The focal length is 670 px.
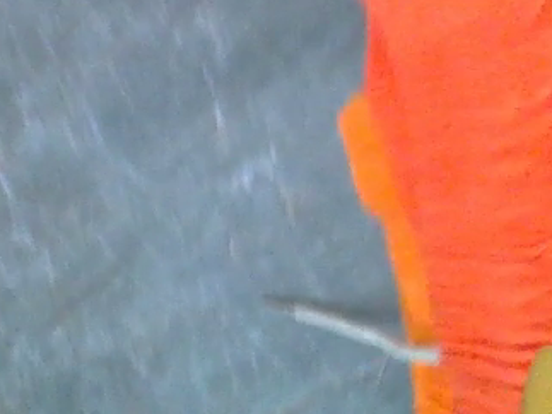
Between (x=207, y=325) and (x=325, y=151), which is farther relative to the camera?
(x=207, y=325)

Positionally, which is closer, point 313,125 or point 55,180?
point 313,125

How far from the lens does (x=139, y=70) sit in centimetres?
30.5

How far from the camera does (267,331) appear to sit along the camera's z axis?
0.289 meters

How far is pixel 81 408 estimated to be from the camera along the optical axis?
1.094 ft

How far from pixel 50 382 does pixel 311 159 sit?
181 millimetres

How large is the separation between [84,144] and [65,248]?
0.054 metres

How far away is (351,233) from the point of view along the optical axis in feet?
0.889

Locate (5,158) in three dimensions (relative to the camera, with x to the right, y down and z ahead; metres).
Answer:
(-0.145, -0.025, 0.344)

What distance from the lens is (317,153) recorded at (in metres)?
0.274

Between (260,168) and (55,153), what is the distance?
11.5 cm

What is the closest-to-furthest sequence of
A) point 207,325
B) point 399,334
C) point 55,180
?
point 399,334
point 207,325
point 55,180

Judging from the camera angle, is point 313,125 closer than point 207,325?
Yes

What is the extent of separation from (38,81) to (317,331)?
0.187m

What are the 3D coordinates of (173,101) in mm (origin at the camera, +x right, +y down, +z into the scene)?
(-47, -48, 299)

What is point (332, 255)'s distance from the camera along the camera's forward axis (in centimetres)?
27.4

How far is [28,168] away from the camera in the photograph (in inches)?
13.31

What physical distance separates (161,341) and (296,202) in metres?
0.093

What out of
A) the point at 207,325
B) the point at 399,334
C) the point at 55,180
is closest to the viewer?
the point at 399,334

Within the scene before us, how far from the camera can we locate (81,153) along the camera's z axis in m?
0.323

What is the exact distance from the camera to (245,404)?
0.969 feet

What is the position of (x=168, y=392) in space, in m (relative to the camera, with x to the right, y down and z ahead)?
(-0.050, 0.084, 0.311)

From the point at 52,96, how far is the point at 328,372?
0.615 ft
